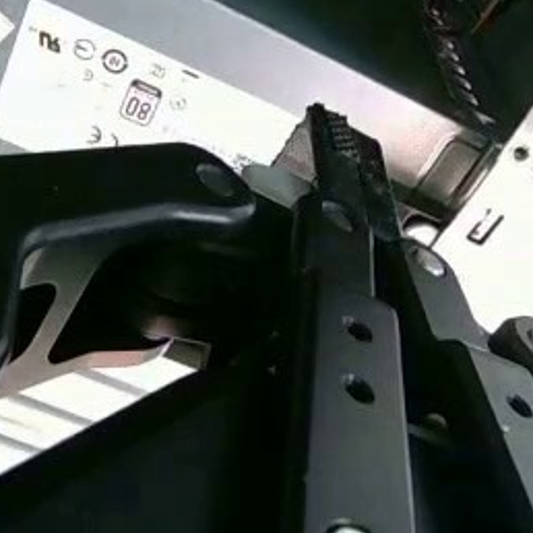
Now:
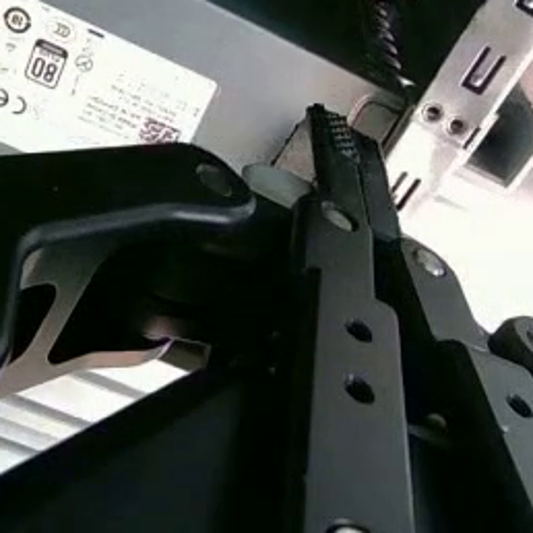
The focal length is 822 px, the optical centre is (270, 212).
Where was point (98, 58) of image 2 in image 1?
[191, 98]
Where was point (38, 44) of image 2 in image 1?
[133, 84]
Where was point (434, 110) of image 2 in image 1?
[521, 150]
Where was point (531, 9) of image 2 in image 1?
out of view
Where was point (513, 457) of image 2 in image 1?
on the gripper
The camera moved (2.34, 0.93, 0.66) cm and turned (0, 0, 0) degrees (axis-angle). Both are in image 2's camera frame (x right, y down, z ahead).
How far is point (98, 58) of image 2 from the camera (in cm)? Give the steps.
Same point in image 1: (191, 98)
Lens distortion: small
Corrected for the turn = (191, 98) rotated by (0, 0, 0) degrees = (191, 98)
Parallax in x = 191 - 98 = 93 px
Pixels from centre = 191 - 270 = -79 px
Depth = (focal length × move right - pixels from centre × move ahead) / parallax = (822 × 2.34 - (-79) × 0.66) / 93 = (1923.48 - (-52.14)) / 93 = 1975.62 / 93 = 21.2 cm
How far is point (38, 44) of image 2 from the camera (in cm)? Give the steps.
Same point in image 1: (133, 84)
Lens distortion: small
Corrected for the turn = (133, 84) rotated by (0, 0, 0) degrees = (133, 84)
Parallax in x = 133 - 38 = 95 px
Pixels from centre = 133 - 270 = -137 px
Depth = (focal length × move right - pixels from centre × move ahead) / parallax = (822 × 2.34 - (-137) × 0.66) / 95 = (1923.48 - (-90.42)) / 95 = 2013.9 / 95 = 21.2 cm
